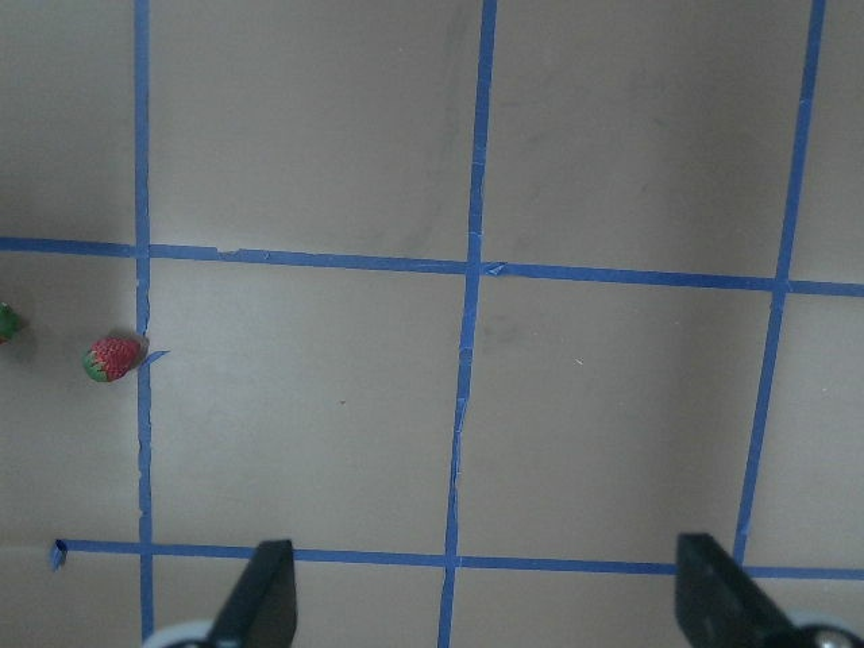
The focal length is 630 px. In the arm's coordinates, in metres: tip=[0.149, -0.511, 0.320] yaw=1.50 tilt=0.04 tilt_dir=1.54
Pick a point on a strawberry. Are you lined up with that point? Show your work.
Strawberry: pixel (112, 357)
Going straight down, the gripper lands at: (439, 359)
Error right in the image ≈ -0.234 m
Error up in the image ≈ 0.011 m
Image right, in the arm's axes = (cos(yaw), sin(yaw)) = (cos(1.50), sin(1.50)) = (0.071, 0.997)
Image up, in the arm's axes = (-sin(yaw), cos(yaw)) = (-0.997, 0.071)
Move = error right * image right + error up * image up = -0.234 * (0.071, 0.997) + 0.011 * (-0.997, 0.071) = (-0.028, -0.233) m
Goal = tip + move = (0.149, -0.511) + (-0.028, -0.233) = (0.121, -0.744) m
Length of the move = sqrt((-0.028)^2 + (-0.233)^2) = 0.235 m
Lined up (within 0.02 m)? 0.235 >= 0.02, so no
